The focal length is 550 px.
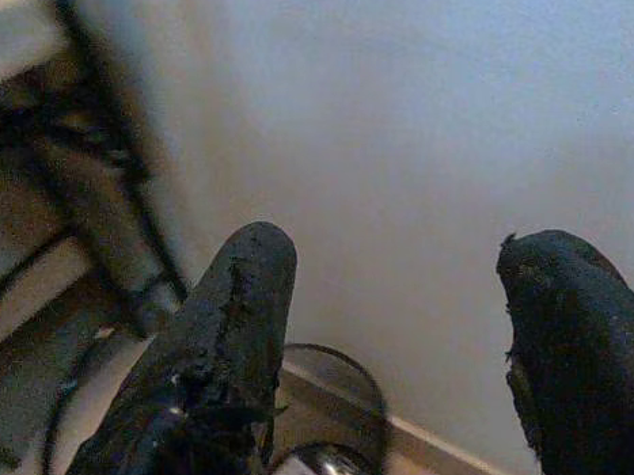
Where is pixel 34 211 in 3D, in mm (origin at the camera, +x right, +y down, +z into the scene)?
(-433, -42, 873)

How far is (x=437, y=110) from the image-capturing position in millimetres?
392

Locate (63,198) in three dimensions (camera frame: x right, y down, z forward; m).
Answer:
(-0.380, -0.059, 0.849)

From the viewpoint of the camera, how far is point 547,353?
78mm

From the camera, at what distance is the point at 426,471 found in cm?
78.8

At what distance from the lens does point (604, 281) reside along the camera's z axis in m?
0.074

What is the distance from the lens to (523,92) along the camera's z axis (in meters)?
0.339

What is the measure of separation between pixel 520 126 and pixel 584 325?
31.7 centimetres

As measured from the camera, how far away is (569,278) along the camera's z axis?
0.076 metres

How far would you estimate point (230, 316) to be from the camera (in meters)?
0.071

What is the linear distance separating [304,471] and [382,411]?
0.145m

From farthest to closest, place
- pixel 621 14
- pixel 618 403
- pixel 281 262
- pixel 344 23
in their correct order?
1. pixel 344 23
2. pixel 621 14
3. pixel 281 262
4. pixel 618 403

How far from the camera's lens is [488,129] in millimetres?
375

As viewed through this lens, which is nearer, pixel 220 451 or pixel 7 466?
pixel 220 451

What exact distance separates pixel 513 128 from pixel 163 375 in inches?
13.60

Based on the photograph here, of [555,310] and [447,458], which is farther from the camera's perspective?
[447,458]

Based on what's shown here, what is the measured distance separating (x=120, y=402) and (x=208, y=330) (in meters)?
0.012

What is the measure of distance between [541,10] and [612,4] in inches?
1.54

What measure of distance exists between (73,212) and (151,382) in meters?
0.877

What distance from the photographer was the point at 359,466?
78.7 centimetres

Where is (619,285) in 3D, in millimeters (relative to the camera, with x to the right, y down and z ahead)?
(42, 7, 74)

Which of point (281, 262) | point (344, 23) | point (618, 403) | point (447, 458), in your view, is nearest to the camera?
point (618, 403)
